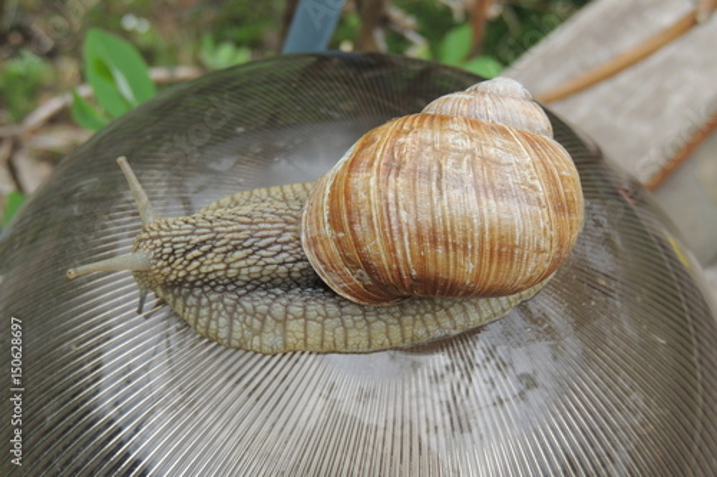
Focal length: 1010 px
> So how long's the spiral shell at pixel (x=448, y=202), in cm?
4 cm.
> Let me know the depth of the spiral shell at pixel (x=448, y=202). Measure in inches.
6 in.
